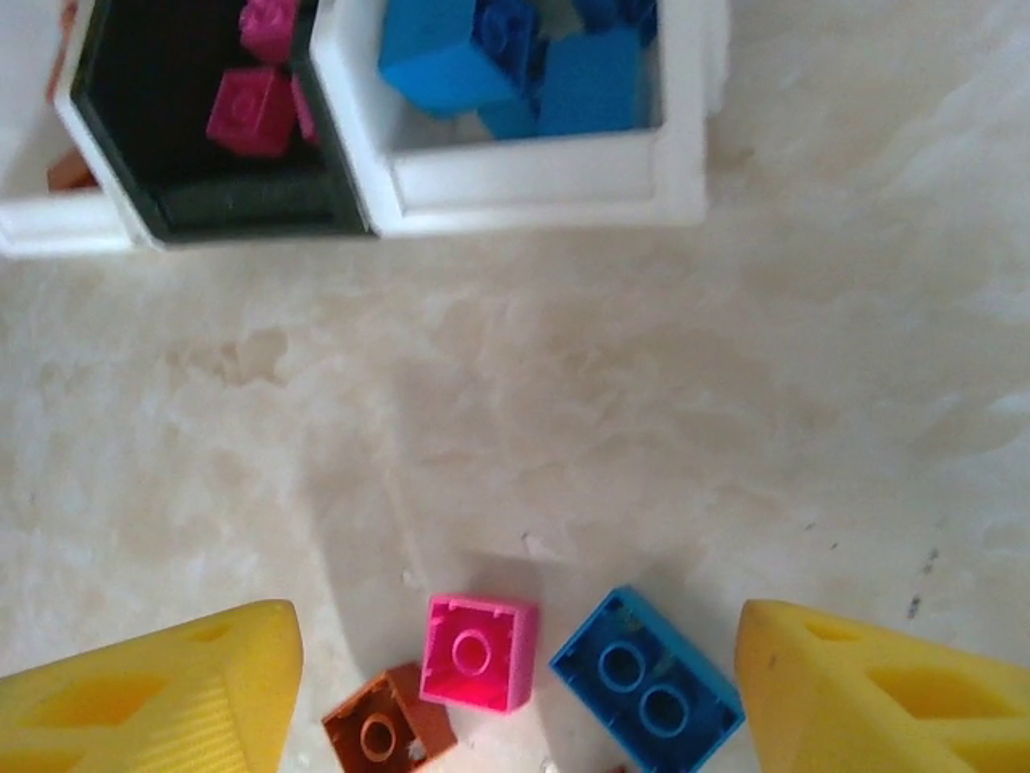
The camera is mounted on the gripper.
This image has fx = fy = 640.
Against the pink brick @ column 475, row 653, is the blue brick @ column 647, row 677 positioned right or left in this shot? Format: JSON

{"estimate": "right"}

Is the pink brick @ column 475, row 653 too wide to fit between gripper fingers that open to 0.6 in? Format: JSON

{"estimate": true}

